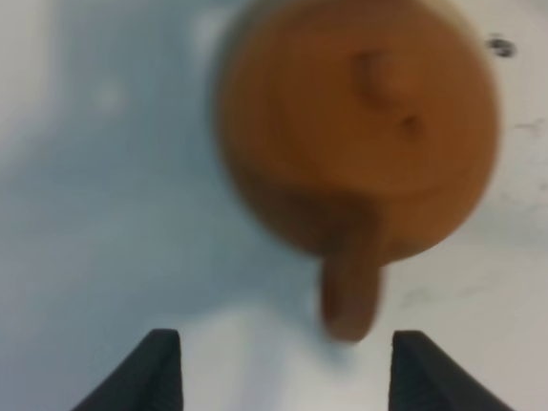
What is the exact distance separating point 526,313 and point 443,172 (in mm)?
96

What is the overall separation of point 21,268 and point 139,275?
44 mm

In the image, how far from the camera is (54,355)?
0.22m

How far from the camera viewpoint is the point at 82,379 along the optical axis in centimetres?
22.1

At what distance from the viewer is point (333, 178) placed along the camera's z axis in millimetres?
165

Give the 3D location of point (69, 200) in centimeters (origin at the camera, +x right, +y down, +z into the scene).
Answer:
(-7.8, -0.2, 22.2)

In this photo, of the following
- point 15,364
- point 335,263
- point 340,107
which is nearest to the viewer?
point 340,107

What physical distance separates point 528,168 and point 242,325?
12.7cm

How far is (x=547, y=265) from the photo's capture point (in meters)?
0.23

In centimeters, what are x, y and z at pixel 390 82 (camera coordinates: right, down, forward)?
(3.1, -3.3, 15.5)

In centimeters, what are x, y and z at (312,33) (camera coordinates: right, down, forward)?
(1.1, -4.8, 16.2)

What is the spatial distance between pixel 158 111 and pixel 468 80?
115mm

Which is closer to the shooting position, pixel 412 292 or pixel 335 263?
pixel 335 263

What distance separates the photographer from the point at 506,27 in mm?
231

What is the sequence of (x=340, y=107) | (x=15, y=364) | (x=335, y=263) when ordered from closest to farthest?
1. (x=340, y=107)
2. (x=335, y=263)
3. (x=15, y=364)

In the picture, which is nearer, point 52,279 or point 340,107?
point 340,107

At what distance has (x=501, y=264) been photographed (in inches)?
9.03

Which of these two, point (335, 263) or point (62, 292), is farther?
point (62, 292)

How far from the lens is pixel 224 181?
0.736ft

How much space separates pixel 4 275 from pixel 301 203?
0.12 metres

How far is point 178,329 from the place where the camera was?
8.78 inches

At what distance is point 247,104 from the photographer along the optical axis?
0.578 ft

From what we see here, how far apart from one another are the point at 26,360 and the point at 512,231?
0.631 ft
